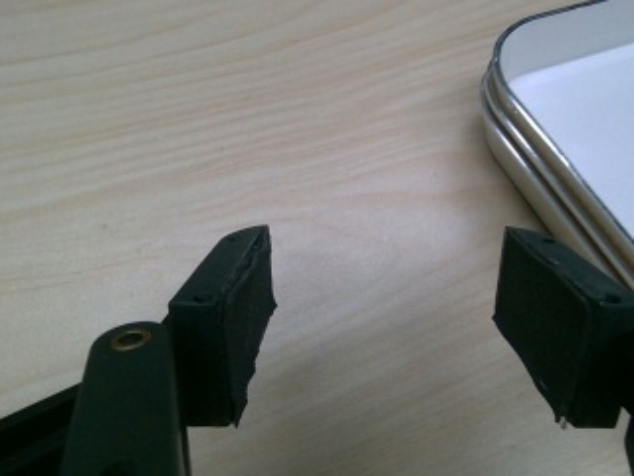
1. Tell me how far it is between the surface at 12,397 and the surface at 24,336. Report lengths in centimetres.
1.7
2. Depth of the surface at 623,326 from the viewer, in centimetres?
6.4
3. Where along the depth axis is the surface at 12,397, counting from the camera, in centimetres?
12.1
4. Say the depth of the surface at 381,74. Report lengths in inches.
7.0
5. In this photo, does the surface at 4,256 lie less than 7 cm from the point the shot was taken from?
no
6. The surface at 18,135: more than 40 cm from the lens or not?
no
